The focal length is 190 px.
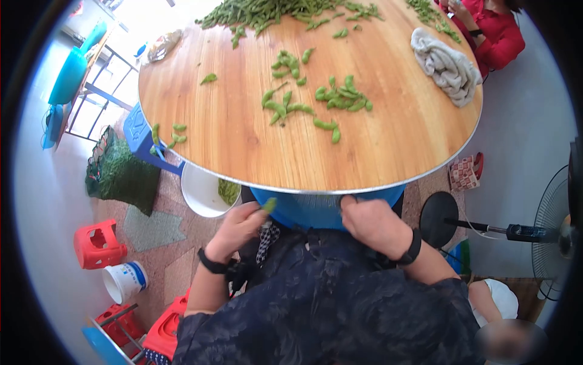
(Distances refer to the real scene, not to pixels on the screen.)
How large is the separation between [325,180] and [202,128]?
0.245 meters

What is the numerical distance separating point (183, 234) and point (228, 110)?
43.51 inches

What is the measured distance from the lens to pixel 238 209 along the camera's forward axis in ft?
1.062

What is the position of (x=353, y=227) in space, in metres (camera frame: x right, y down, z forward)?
(0.090, 0.069, 0.289)

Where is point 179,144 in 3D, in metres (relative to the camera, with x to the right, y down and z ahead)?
(-0.234, -0.079, 0.305)

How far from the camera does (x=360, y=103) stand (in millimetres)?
294

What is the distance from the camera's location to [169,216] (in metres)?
1.076

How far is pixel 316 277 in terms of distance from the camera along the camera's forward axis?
0.222m

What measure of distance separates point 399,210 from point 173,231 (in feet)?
4.927

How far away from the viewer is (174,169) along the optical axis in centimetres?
90.3

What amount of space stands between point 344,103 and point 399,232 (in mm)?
232

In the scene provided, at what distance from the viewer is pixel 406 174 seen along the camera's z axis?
289 millimetres

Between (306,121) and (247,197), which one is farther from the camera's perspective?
(247,197)

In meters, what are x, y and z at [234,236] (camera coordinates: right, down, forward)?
(-0.107, 0.086, 0.288)

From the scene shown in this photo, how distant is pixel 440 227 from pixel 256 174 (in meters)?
1.202

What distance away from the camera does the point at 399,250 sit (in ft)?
0.827

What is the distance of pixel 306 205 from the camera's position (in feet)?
1.833

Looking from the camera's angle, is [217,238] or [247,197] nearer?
[217,238]

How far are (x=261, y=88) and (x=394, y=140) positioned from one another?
0.849ft

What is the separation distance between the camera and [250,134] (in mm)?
301
